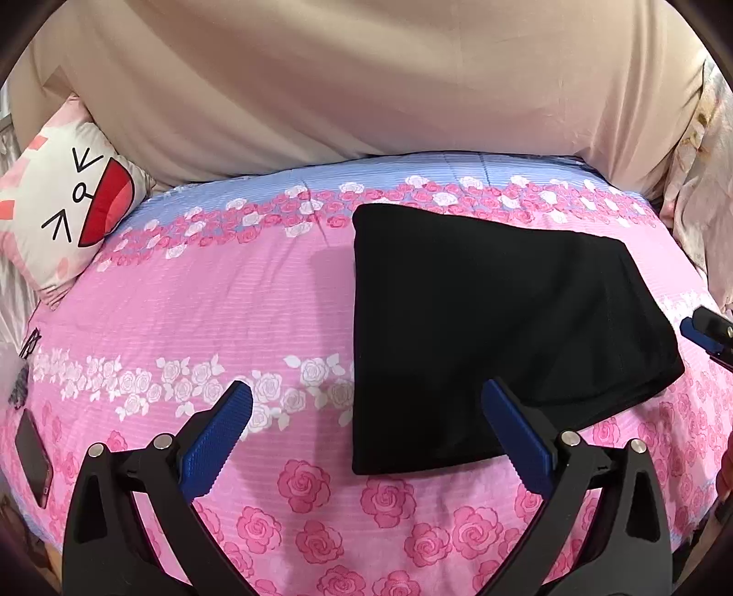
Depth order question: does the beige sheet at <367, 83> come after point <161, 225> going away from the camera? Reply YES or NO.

NO

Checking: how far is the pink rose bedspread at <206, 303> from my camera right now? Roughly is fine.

around 27 centimeters

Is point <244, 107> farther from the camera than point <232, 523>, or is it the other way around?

point <244, 107>

